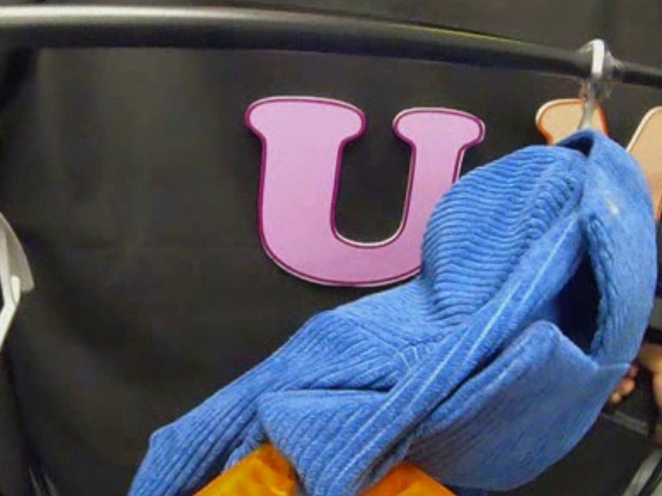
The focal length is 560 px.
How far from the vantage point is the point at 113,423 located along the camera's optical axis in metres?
0.692

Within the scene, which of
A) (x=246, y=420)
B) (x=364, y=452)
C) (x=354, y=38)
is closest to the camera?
(x=364, y=452)

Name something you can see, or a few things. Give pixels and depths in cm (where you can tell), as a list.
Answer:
- thin hook (599, 67): 26.1 cm
- blue ribbed garment (470, 333)
- dark horizontal rail (248, 29): 17.9 cm

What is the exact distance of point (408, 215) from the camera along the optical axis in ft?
2.313

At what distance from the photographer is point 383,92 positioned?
650mm

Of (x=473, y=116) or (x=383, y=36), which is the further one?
(x=473, y=116)

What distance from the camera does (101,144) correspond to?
0.592 metres

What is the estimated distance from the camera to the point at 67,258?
61.5 centimetres

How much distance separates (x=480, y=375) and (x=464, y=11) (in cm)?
65.1

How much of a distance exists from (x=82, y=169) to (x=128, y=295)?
0.610 ft

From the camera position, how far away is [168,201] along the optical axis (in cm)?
63.1

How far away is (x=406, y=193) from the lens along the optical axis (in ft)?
2.288

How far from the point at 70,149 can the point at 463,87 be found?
50.0cm

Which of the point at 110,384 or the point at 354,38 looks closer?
the point at 354,38

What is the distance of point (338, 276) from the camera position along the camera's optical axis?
71.1 cm

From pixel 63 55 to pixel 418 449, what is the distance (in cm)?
62.9

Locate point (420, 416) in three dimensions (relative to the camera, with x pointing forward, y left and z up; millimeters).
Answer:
(113, -19, -42)

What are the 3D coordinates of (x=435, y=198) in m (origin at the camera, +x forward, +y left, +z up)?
(0.701, -0.137, 0.072)
